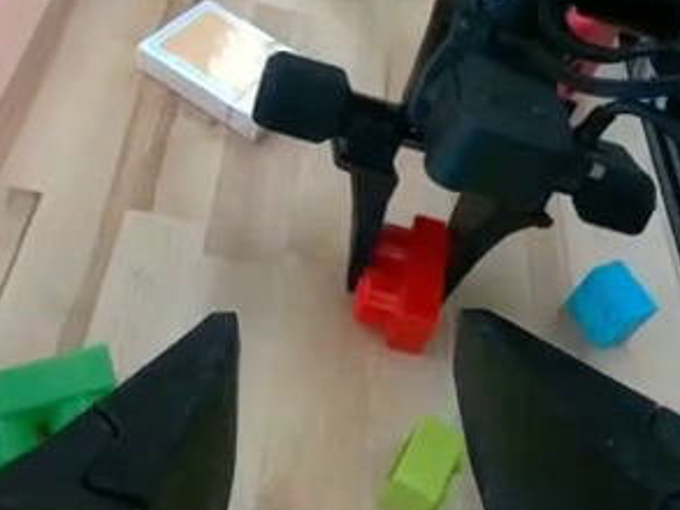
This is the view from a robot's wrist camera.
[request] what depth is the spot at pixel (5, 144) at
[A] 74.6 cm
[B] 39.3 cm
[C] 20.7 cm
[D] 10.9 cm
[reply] B
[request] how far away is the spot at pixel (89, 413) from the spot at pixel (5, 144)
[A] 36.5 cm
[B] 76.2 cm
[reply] A
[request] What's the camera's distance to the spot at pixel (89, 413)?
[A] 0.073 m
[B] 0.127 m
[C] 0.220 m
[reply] A
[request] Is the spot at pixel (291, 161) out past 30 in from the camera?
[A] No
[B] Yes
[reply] A
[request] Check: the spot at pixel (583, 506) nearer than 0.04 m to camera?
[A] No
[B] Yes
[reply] A
